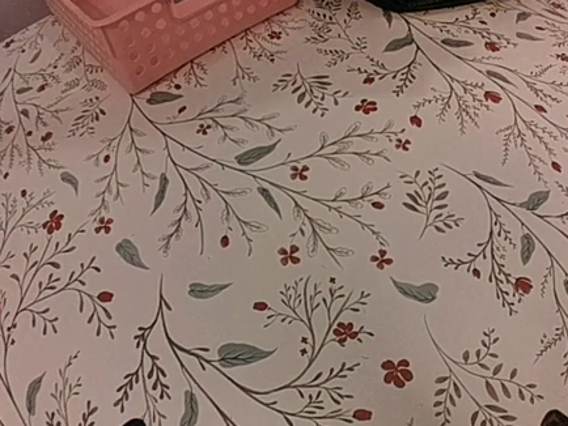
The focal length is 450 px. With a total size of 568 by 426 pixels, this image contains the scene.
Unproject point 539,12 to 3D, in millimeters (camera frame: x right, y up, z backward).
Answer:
(270, 221, -392)

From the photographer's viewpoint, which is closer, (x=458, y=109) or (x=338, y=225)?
(x=338, y=225)

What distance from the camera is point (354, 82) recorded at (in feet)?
1.130

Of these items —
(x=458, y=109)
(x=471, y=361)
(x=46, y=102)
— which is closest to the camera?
(x=471, y=361)

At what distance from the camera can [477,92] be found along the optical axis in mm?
327

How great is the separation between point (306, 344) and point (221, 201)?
0.111m

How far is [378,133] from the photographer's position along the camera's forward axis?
1.023 feet

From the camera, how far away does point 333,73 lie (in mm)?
353

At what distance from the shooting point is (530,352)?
21.3 cm

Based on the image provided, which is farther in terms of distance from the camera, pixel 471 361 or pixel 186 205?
pixel 186 205

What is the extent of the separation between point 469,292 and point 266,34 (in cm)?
29.2

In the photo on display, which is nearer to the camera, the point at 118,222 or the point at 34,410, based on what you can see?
the point at 34,410

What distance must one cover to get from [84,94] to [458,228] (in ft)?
1.114

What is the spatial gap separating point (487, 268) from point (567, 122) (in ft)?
0.528

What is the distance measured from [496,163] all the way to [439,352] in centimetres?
14.4

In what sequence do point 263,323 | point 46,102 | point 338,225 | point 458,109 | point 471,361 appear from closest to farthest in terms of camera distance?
point 471,361 < point 263,323 < point 338,225 < point 458,109 < point 46,102

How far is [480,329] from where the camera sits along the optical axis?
22.5 centimetres

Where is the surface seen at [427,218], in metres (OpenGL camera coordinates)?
(0.089, -0.004, -0.268)

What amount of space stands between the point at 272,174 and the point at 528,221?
6.81 inches

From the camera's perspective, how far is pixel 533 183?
0.898 ft

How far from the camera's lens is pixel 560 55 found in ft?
1.145

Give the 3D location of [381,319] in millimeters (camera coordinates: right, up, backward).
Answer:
(53, -59, -237)

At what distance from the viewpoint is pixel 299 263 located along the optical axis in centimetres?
26.2
